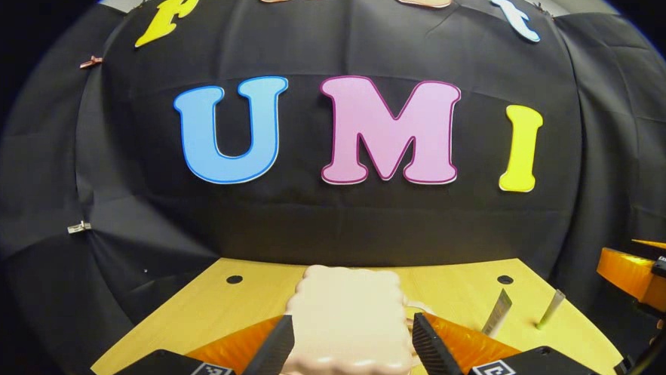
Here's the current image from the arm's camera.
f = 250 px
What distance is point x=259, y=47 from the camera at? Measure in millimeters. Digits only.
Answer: 542
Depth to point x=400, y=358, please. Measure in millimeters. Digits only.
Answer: 221
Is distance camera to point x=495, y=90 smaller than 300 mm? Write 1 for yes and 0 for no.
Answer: 0
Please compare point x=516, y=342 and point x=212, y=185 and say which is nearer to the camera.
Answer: point x=516, y=342
